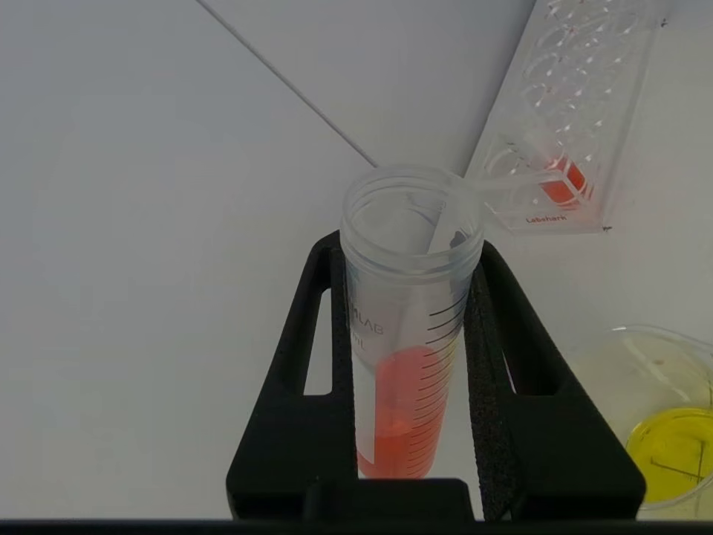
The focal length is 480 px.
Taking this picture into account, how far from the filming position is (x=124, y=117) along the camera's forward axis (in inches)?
13.80

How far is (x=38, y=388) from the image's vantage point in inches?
12.20

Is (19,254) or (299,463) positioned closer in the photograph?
(299,463)

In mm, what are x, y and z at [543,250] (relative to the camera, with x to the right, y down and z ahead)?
(165, -15, 421)

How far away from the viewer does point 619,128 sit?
1.350ft

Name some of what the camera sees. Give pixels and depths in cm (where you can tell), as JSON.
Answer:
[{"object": "tube", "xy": [405, 349], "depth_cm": 12.0}, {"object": "beaker", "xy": [685, 417]}]

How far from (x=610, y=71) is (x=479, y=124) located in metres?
0.179

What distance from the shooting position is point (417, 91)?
528 millimetres

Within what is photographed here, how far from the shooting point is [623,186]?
39.6 cm

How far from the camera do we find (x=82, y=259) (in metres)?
0.330

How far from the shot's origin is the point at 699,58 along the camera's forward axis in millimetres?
410

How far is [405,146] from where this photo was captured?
519mm

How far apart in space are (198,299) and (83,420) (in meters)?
0.113

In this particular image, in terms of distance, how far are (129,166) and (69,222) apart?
0.191 feet

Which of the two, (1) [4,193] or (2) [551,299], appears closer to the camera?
(1) [4,193]

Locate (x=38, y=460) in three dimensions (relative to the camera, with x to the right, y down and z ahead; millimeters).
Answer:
(-205, 124, 309)

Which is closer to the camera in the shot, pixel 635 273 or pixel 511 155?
pixel 635 273

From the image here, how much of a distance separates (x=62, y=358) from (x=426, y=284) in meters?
0.306
